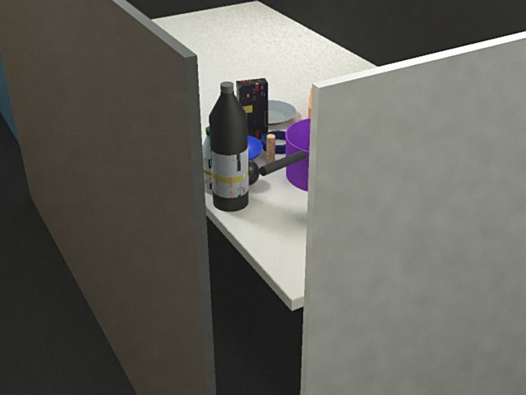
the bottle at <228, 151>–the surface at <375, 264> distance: 0.44 metres
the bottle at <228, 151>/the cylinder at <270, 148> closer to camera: the bottle
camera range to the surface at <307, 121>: 1.87 metres
